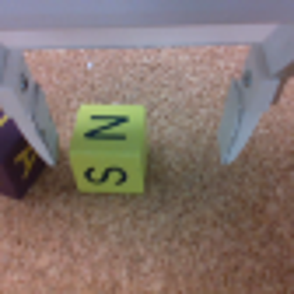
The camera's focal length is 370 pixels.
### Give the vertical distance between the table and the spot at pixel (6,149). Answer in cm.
3.5 cm

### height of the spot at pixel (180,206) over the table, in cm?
0.0 cm

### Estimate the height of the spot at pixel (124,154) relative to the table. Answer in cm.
3.2 cm

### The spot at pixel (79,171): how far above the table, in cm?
1.9 cm

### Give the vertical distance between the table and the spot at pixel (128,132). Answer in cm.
3.4 cm

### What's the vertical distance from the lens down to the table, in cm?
16.5 cm

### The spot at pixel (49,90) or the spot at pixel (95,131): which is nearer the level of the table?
the spot at pixel (49,90)

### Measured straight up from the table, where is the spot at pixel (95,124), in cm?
3.4 cm

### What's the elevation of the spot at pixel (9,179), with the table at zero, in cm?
1.9 cm

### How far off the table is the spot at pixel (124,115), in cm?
3.4 cm

